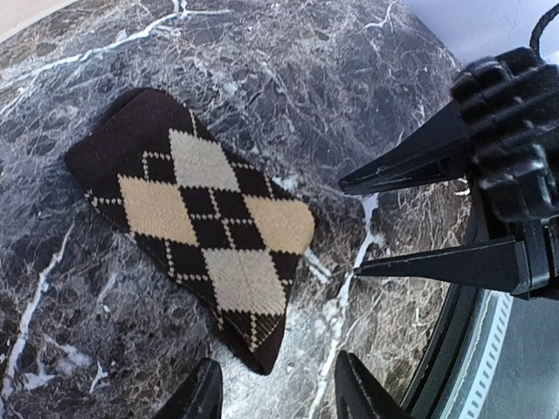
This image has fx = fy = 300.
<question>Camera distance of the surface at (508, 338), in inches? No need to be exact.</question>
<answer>Roughly 10 in.</answer>
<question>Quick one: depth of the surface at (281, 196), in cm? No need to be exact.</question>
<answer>Somewhere near 17 cm.</answer>
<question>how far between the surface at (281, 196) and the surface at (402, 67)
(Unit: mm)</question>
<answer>About 262 mm, straight-line.</answer>
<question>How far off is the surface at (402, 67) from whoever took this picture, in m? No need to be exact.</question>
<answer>The depth is 0.31 m.</answer>
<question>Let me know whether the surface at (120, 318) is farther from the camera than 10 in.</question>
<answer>no</answer>
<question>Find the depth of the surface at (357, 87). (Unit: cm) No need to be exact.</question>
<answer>Looks like 26 cm.</answer>
